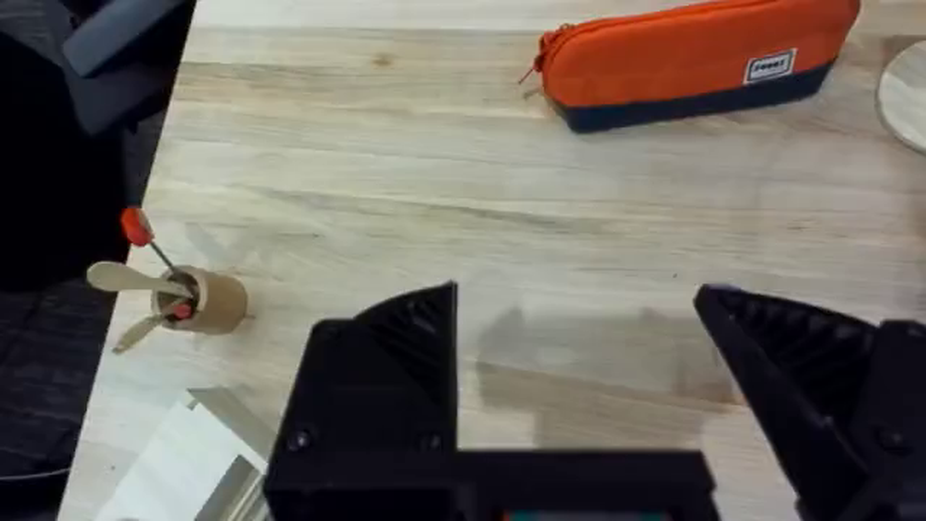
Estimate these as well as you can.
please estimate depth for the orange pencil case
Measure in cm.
40.6

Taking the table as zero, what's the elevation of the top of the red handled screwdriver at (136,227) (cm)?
11.6

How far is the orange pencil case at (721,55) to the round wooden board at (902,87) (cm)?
16.1

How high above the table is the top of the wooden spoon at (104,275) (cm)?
9.5

